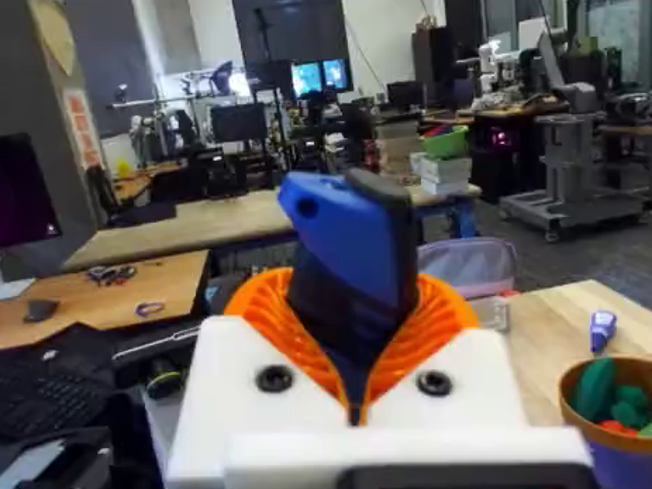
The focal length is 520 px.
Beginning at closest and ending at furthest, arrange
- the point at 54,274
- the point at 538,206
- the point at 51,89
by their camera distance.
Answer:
1. the point at 54,274
2. the point at 51,89
3. the point at 538,206

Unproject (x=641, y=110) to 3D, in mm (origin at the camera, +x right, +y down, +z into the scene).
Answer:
(2199, -934, 3507)

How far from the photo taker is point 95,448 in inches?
15.12

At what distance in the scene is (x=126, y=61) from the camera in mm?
5379

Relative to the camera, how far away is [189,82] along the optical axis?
5.52 metres

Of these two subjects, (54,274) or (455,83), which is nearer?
(54,274)

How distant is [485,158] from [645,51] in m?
1.77

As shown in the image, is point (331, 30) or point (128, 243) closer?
point (128, 243)

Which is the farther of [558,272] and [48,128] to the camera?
[558,272]

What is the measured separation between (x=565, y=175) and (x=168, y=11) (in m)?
4.42

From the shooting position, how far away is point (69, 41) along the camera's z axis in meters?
3.09

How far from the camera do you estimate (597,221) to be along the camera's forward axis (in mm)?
3786

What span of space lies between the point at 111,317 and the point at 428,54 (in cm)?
491.0

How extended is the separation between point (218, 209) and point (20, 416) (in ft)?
6.49

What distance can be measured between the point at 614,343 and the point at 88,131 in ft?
10.20

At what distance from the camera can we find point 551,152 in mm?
3762

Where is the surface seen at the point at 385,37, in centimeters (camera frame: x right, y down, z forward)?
(68.6, -240.4, 592.3)

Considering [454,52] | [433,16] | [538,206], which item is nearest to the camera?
[538,206]

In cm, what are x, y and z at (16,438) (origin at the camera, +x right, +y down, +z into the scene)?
(-44.3, 27.8, 75.5)

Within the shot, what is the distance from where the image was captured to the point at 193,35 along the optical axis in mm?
5705

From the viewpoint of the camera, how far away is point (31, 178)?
1715mm

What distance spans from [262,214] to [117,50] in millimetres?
3887

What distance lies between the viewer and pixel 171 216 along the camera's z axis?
2.73 metres
